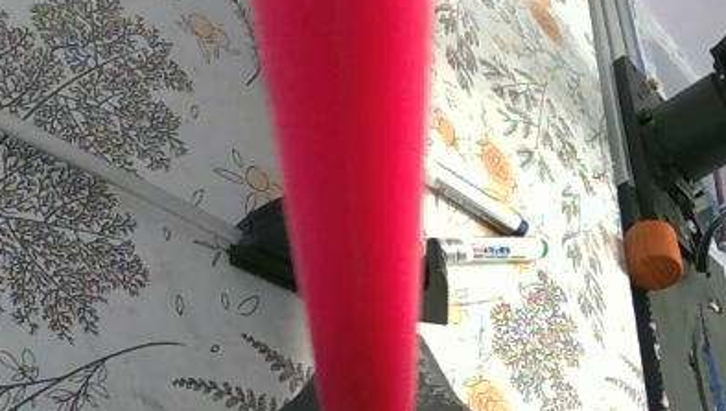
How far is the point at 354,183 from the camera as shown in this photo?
0.051m

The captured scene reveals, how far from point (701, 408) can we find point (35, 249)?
359 mm

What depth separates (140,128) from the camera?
23.2 centimetres

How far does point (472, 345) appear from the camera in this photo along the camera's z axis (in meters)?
0.295

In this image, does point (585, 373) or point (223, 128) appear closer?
point (223, 128)

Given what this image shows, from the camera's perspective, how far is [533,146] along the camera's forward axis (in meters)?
0.439

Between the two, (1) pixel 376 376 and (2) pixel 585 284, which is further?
(2) pixel 585 284

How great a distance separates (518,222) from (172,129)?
17.5cm

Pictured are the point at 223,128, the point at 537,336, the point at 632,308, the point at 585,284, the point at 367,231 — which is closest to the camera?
the point at 367,231

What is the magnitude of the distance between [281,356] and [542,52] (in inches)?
14.47

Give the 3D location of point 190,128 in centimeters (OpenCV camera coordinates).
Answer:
(-5.3, -2.4, 24.8)

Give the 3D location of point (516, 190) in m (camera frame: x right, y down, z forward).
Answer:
(0.077, -0.007, 0.394)

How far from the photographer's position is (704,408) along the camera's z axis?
0.420 m

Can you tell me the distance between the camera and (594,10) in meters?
0.692

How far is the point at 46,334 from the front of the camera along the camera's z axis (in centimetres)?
17.8

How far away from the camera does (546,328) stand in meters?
0.342

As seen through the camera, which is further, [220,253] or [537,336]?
[537,336]

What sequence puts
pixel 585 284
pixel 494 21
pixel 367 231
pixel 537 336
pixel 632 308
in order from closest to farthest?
pixel 367 231 → pixel 537 336 → pixel 585 284 → pixel 632 308 → pixel 494 21

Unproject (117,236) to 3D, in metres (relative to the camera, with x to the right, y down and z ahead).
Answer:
(-0.063, 0.008, 0.207)

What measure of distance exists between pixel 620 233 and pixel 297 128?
0.444 m

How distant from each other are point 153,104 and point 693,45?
773 millimetres

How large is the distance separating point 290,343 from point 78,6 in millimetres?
118

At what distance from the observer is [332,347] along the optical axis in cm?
6.1
